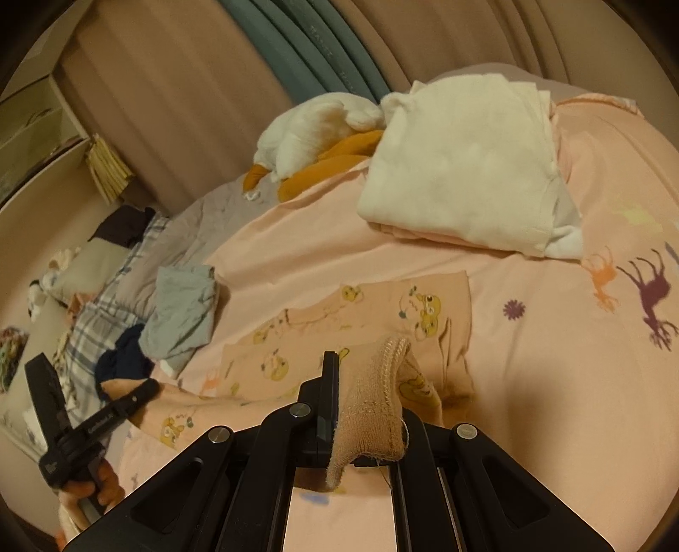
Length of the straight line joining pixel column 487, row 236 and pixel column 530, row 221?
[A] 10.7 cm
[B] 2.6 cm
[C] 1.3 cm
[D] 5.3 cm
[D] 5.3 cm
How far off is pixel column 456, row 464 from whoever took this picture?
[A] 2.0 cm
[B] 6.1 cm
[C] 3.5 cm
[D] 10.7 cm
[B] 6.1 cm
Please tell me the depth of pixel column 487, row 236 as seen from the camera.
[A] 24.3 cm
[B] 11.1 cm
[A] 24.3 cm
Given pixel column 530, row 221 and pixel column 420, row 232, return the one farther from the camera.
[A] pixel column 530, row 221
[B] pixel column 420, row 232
[B] pixel column 420, row 232
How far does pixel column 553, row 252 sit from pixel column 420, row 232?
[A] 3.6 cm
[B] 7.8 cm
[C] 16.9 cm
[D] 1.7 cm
[C] 16.9 cm
